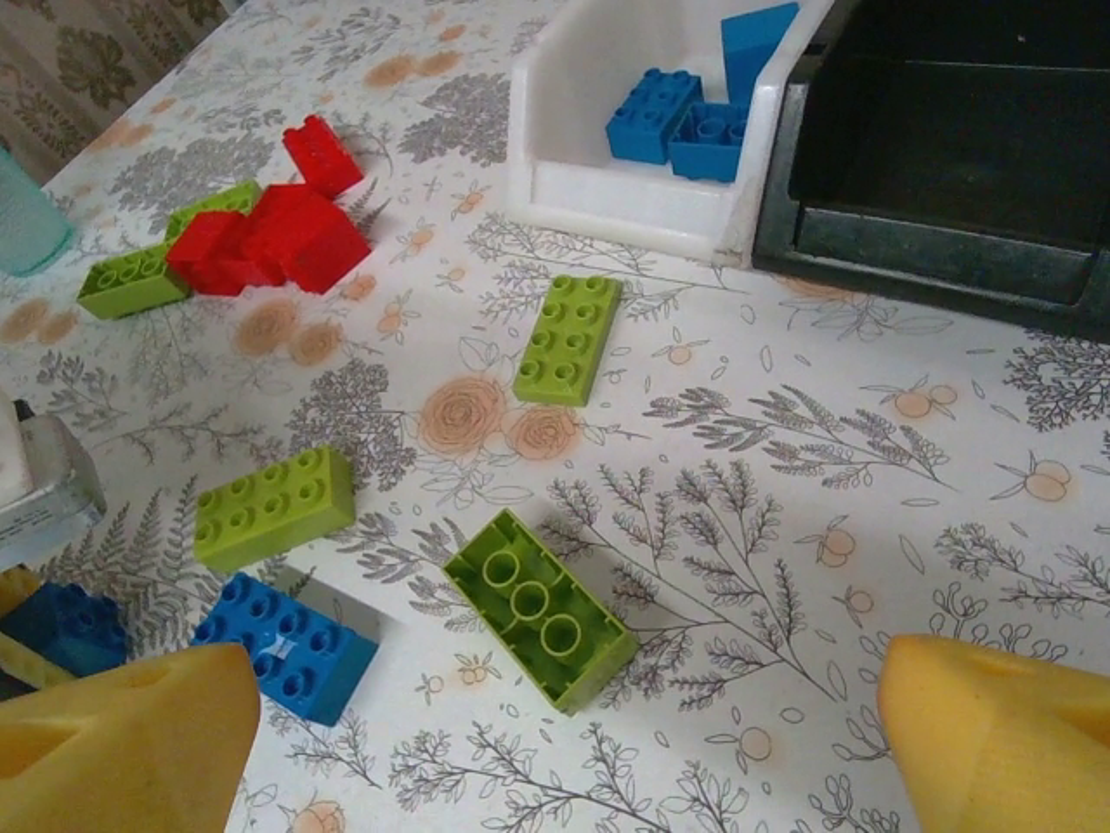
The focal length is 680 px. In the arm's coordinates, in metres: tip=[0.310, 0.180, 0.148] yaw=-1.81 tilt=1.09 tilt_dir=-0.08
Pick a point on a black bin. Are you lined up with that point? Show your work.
Black bin: at (937, 243)
Going straight down, the gripper lands at: (693, 793)
Gap right in the picture ≈ 0.107 m
Gap up in the picture ≈ 0.153 m
Picture right, in the arm's axes = (cos(yaw), sin(yaw)) = (cos(-1.81), sin(-1.81)) = (-0.237, -0.972)
Picture up, in the arm's axes = (-sin(yaw), cos(yaw)) = (0.972, -0.237)
Move = gap right × picture right + gap up × picture up = 0.107 × (-0.237, -0.972) + 0.153 × (0.972, -0.237) = (0.123, -0.140) m
New position = tip + move = (0.310, 0.180) + (0.123, -0.140) = (0.433, 0.040) m
Length of the move = √(0.123² + (-0.140)²) = 0.186 m
Lined up (within 0.02 m)? 0.186 ≥ 0.02, so no
